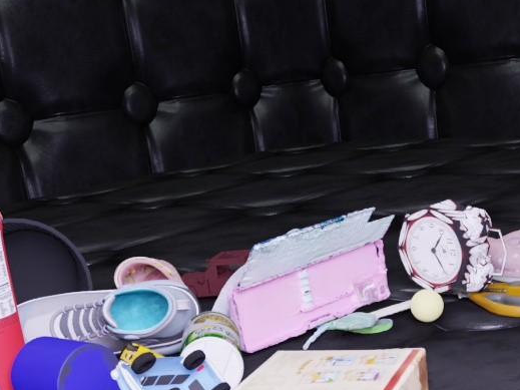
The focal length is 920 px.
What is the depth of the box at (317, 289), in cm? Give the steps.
Edges: (222, 295), (387, 231)
Physical span: about 21.3 cm
Span in the image = sqrt((387 - 222)^2 + (295 - 231)^2) = 177 px
Distance = focal length * physical span / span in the image = 920 * 21.3 / 177 = 110.7 cm
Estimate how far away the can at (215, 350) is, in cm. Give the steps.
Edges: (183, 333), (244, 370)
Physical span: about 7.7 cm
Span in the image = sqrt((244 - 183)^2 + (370 - 333)^2) = 71 px
Distance = focal length * physical span / span in the image = 920 * 7.7 / 71 = 99.8 cm
